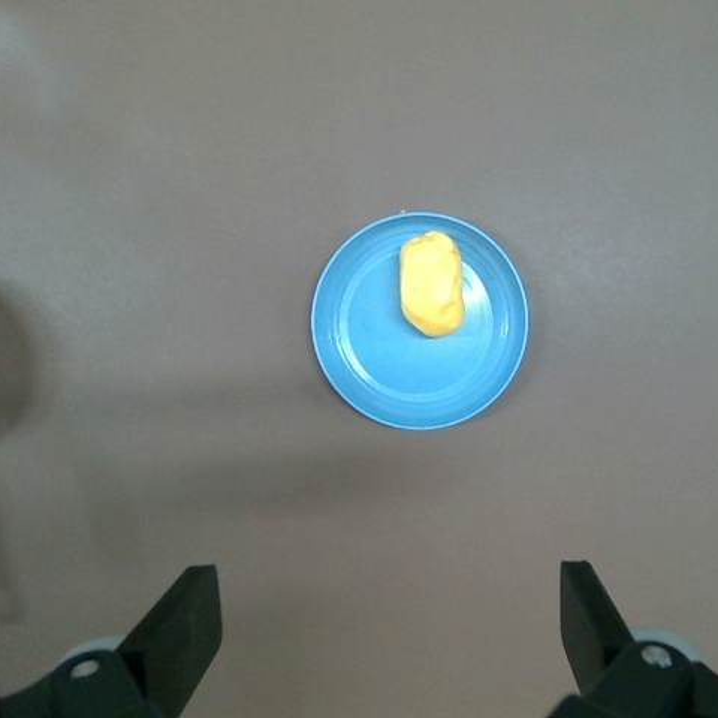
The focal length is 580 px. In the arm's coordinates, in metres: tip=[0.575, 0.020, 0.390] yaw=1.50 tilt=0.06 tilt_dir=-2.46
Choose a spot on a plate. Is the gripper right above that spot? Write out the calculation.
Plate: pixel (410, 380)
Spot straight below the gripper: (430, 395)
Gap right in the picture ≈ -0.018 m
Gap up in the picture ≈ 0.014 m
Picture right, in the arm's axes = (cos(yaw), sin(yaw)) = (cos(1.50), sin(1.50)) = (0.071, 0.997)
Picture up, in the arm's axes = (-sin(yaw), cos(yaw)) = (-0.997, 0.071)
Move = gap right * picture right + gap up * picture up = -0.018 * (0.071, 0.997) + 0.014 * (-0.997, 0.071) = (-0.015, -0.017) m
Goal = tip + move = (0.575, 0.020) + (-0.015, -0.017) = (0.560, 0.003) m
Length of the move = sqrt((-0.015)^2 + (-0.017)^2) = 0.023 m
Lined up (within 0.02 m)? 0.023 >= 0.02, so no
